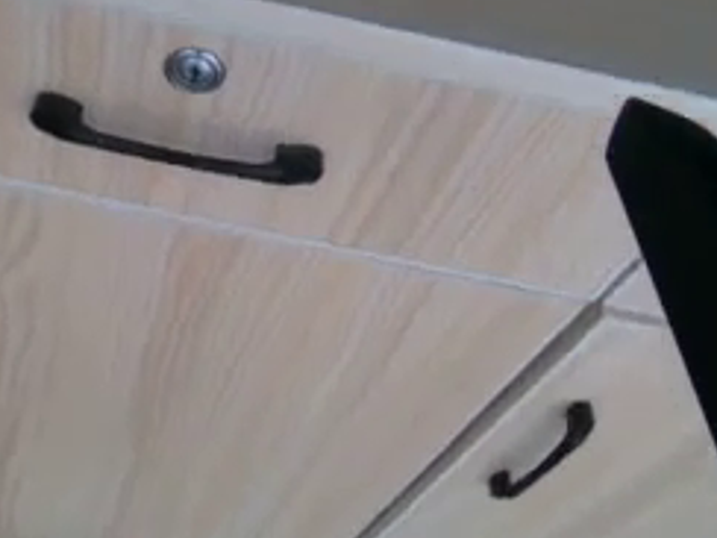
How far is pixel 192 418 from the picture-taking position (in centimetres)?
69.6

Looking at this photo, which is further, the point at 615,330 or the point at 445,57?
the point at 615,330

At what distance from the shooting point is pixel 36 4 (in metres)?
0.349

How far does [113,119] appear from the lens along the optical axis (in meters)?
0.406

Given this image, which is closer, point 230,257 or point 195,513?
point 230,257

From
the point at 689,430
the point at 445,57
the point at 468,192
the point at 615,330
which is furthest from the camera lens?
the point at 689,430

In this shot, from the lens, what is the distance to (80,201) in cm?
46.1

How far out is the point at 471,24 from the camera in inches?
14.91

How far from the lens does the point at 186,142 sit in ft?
1.373

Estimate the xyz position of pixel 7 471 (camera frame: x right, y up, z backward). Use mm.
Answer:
(-310, -180, -833)

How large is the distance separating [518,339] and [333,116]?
217mm

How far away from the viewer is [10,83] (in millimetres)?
388

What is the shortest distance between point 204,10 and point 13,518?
743mm

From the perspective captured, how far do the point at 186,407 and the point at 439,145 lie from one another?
337 millimetres

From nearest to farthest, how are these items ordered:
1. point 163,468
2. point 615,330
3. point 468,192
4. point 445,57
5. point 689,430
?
point 445,57 → point 468,192 → point 615,330 → point 689,430 → point 163,468

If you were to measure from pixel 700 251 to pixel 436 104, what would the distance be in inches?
11.76

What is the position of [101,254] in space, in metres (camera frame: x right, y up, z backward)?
(-0.139, 0.007, -0.506)

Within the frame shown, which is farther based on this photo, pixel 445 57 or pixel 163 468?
pixel 163 468

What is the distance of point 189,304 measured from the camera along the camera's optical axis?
551 mm

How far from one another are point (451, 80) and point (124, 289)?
242mm

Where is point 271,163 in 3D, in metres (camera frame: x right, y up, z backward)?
(-0.039, 0.046, -0.418)

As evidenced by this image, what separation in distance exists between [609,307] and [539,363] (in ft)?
0.225

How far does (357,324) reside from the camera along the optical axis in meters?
0.563
